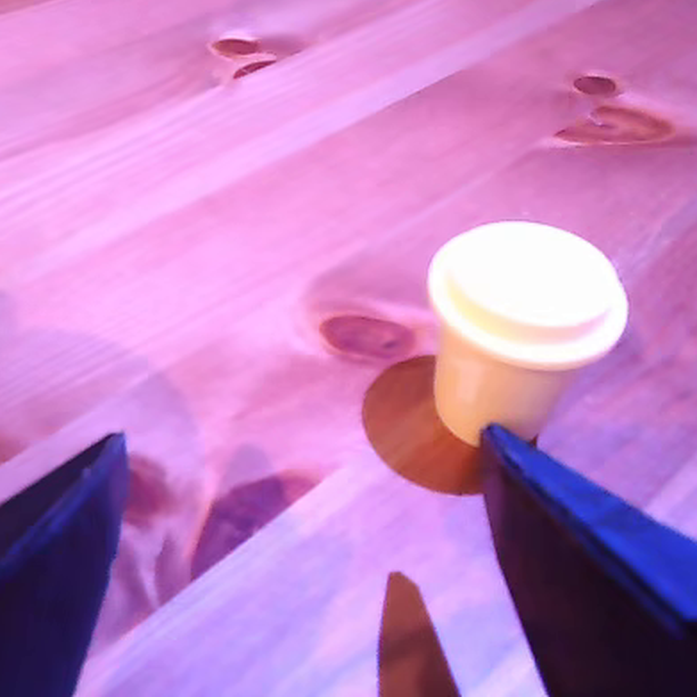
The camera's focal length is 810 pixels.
1. Is the cup at (530,300) small enough across to fit a 6.6 cm opening?
Yes.
2. Estimate the distance between the camera and the cup at (530,300).
14.9 cm from the camera.
